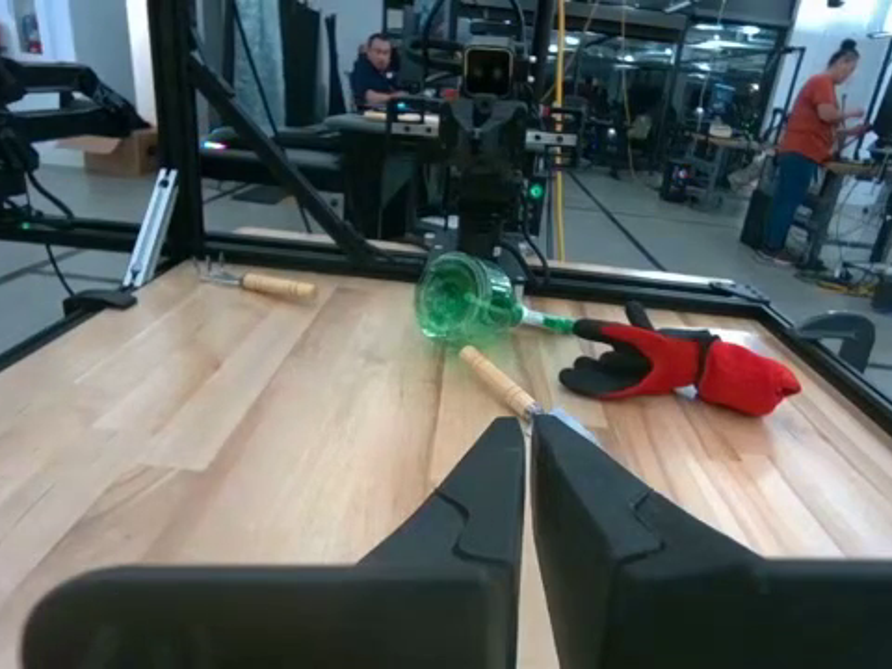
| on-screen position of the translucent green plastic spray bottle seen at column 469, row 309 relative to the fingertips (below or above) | above |
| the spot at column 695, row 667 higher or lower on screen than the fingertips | lower |
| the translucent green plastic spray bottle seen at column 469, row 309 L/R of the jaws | left |
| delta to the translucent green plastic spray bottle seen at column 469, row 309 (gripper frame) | 1.4 cm left, 11.2 cm down, 42.9 cm forward |
